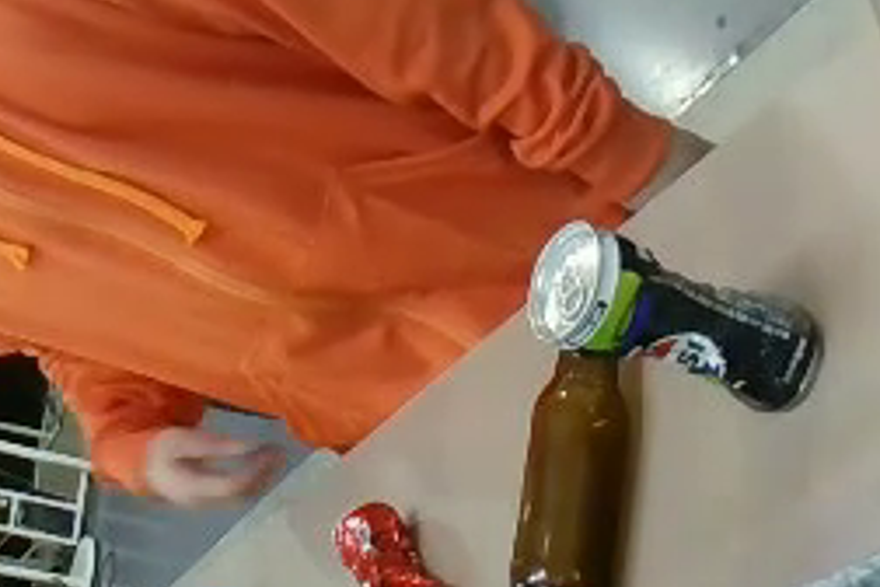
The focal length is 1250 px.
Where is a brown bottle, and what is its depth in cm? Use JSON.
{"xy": [581, 424], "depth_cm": 67.4}
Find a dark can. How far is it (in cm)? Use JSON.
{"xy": [605, 298], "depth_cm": 51.8}
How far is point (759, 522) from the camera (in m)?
0.584
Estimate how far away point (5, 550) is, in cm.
579.9
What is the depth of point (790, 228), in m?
0.604
